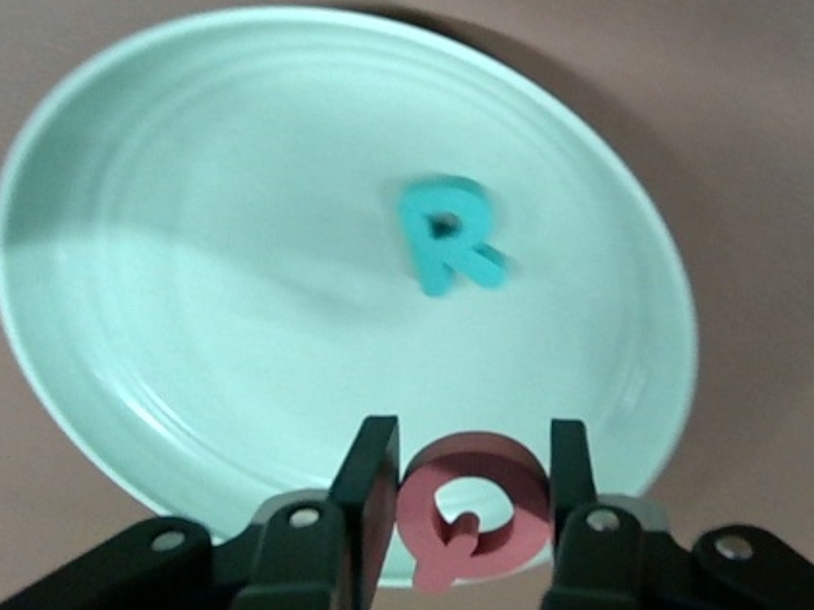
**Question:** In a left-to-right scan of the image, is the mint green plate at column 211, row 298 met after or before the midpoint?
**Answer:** before

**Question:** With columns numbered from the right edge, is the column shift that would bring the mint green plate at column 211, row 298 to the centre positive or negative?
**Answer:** negative

